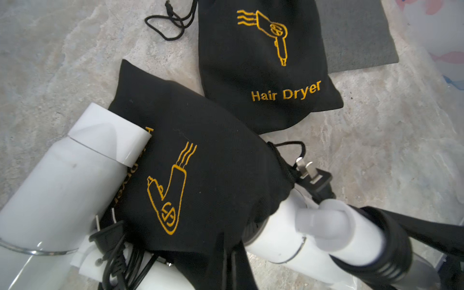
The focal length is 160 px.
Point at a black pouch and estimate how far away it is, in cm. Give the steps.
Position in the image: (263, 63)
Edge pixels: (200, 73), (323, 48)
Apparent span = sqrt((323 - 200)^2 + (73 - 48)^2) = 126 px
Physical span: about 15.8 cm
Depth = focal length * physical span / apparent span = 160 * 15.8 / 126 = 20.1 cm
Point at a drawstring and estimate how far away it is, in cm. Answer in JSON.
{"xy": [173, 16], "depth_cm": 24.4}
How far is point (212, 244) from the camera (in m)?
0.10
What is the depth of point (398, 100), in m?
0.33
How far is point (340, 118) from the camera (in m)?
0.29
